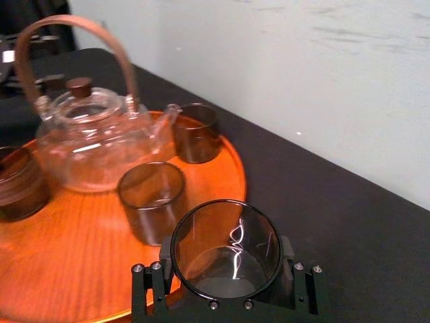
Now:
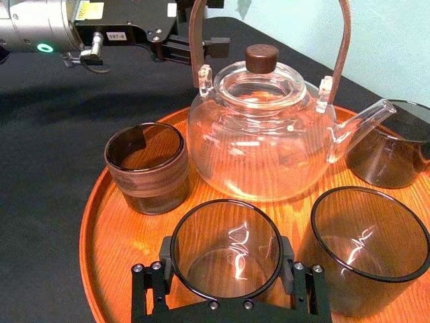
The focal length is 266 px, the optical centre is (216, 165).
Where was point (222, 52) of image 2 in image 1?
[60, 85]
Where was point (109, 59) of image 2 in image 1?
out of view
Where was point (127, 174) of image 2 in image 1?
out of view
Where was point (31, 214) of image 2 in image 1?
out of view
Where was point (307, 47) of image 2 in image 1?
[159, 70]
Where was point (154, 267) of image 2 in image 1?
on the gripper
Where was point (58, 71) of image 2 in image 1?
out of view
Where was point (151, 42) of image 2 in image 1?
out of view
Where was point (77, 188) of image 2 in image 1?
out of view
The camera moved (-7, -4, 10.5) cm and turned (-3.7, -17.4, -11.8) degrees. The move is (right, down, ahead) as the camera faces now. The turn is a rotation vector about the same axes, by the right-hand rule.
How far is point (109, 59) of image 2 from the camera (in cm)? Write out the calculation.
Match in image 1: out of view, so can't triangulate
Depth by eye ≈ 54.6 cm
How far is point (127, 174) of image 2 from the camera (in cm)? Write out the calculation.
Match in image 1: out of view, so can't triangulate
Depth by eye ≈ 20.8 cm
